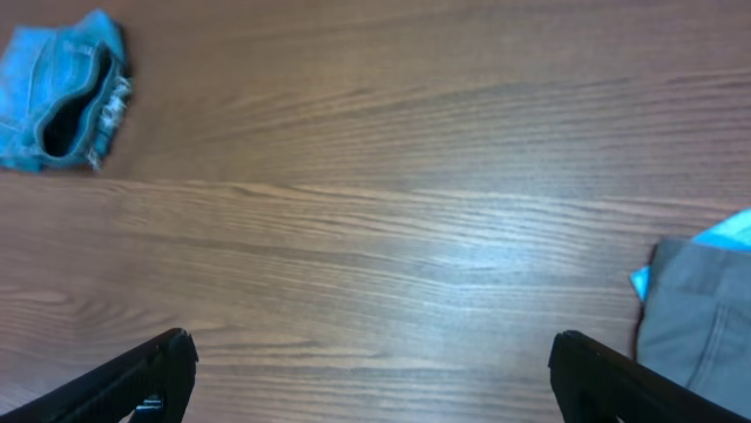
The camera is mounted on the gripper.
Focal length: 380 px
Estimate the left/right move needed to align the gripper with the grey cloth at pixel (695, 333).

24.8 cm to the right

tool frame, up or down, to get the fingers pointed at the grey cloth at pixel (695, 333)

down

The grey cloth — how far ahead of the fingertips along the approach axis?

15.5 cm

